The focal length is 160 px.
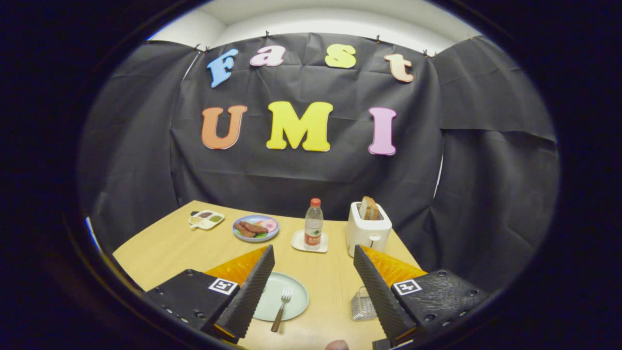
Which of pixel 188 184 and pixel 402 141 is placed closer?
pixel 402 141

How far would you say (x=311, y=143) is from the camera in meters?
0.86

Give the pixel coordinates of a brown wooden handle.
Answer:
(277,321)

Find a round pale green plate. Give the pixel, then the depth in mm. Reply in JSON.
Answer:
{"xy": [297, 289], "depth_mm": 323}

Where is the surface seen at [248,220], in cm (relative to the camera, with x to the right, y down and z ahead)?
(-29.6, 24.4, 70.1)

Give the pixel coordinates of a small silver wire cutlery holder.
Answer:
(363, 304)

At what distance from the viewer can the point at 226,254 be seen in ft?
1.51

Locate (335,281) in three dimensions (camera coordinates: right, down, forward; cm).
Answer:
(6.9, 36.3, 37.8)

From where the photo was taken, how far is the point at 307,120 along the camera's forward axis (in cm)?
83.9

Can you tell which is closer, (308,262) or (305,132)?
(308,262)

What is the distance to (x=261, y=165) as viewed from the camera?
88.5cm

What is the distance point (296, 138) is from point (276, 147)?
0.400 feet

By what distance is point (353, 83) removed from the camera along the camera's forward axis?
0.79m

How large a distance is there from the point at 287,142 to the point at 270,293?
793 mm

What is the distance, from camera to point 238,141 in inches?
33.87

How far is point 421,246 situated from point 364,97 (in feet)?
3.70

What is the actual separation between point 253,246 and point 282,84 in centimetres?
95.4

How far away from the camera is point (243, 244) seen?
21.38 inches

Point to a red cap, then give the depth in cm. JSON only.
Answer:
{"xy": [316, 203], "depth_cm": 49.5}

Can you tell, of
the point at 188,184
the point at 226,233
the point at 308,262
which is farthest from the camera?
the point at 188,184

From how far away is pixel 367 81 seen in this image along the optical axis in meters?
0.77

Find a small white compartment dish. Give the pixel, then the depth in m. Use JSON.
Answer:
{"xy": [206, 219], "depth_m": 0.633}
